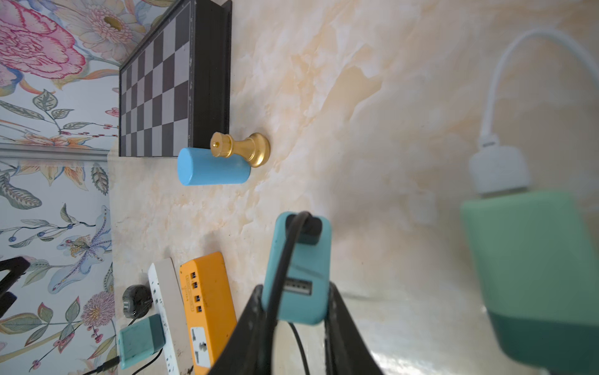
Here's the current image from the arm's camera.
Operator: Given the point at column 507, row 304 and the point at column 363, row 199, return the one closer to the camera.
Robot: the point at column 507, row 304
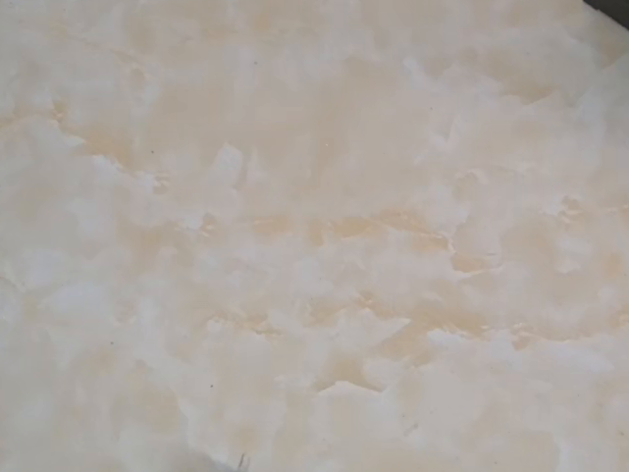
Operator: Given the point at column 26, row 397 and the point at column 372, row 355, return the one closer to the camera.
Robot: the point at column 372, row 355
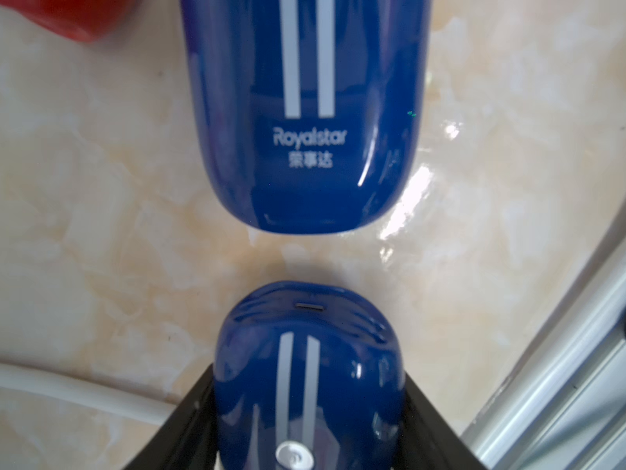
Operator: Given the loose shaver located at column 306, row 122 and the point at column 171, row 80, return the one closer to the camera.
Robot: the loose shaver located at column 306, row 122
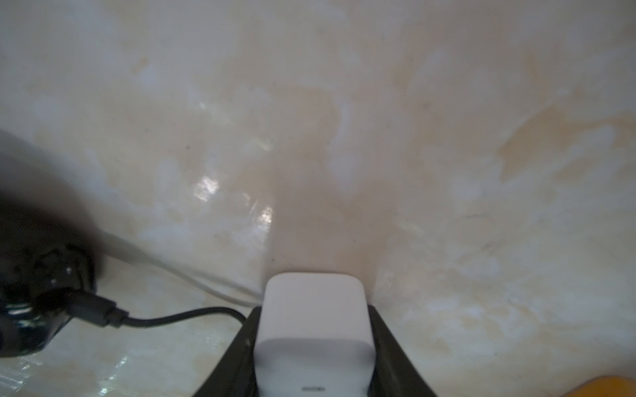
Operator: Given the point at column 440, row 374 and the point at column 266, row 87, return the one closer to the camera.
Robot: the point at column 266, row 87
